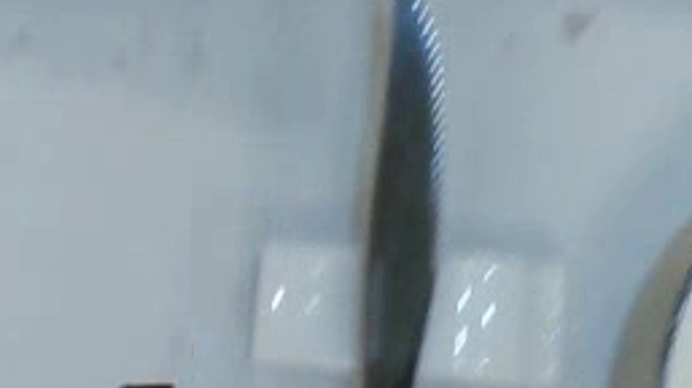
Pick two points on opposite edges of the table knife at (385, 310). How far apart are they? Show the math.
Actual size ≈ 1.7 cm
Opposite edges: (361, 309), (428, 313)
Apparent size = √((428 - 361)² + (313 - 309)²) = 67 px
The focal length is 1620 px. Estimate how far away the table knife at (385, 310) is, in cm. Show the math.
Distance from the camera = focal length · actual size / apparent size = 1620 · 1.7 / 67 = 41.1 cm
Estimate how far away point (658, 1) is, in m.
0.41
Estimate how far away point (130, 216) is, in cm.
42.0
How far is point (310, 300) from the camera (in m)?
0.39
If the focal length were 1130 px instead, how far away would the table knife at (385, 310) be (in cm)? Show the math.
Distance from the camera = focal length · actual size / apparent size = 1130 · 1.7 / 67 = 28.7 cm
